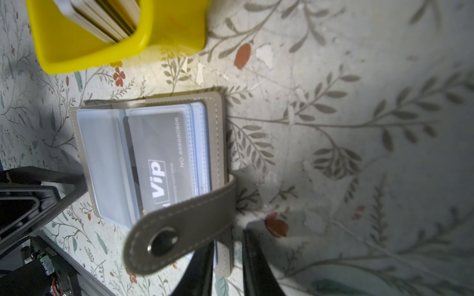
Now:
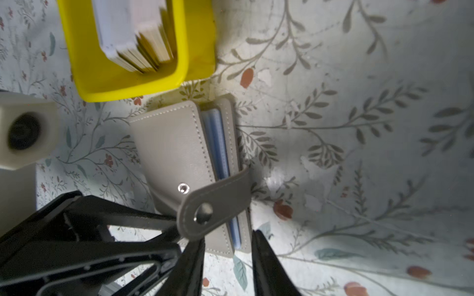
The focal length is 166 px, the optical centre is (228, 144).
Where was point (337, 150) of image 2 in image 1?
[353, 157]
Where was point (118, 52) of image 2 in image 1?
[74, 7]
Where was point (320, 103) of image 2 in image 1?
[335, 93]
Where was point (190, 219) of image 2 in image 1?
moved
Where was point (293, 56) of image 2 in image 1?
[303, 28]
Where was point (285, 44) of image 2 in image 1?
[294, 11]
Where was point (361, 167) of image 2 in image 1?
[385, 182]
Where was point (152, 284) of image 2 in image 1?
moved
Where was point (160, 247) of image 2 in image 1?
moved
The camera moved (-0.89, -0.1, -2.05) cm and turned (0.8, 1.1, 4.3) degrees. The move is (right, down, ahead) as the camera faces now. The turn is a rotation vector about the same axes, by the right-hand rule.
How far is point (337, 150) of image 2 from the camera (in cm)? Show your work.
Same point in image 1: (353, 157)
Lens distortion: small
Without the rotation = (353, 157) rotated by (-0.8, -1.1, -4.3) degrees = (349, 150)
Parallax in x = 349 − 337 = 12 px
Pixels from centre = 349 − 228 = 121 px
Depth = (focal length × move right − pixels from centre × move ahead) ÷ parallax = (166 × (-0.89) − 121 × (-2.05)) ÷ 12 = (-147.74 − (-248.05)) ÷ 12 = 100.31 ÷ 12 = 8.4 cm
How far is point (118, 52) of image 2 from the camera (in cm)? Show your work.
Same point in image 1: (74, 7)
Lens distortion: small, but non-square pixels can throw off triangulation
Depth by eye ≈ 8.3 cm
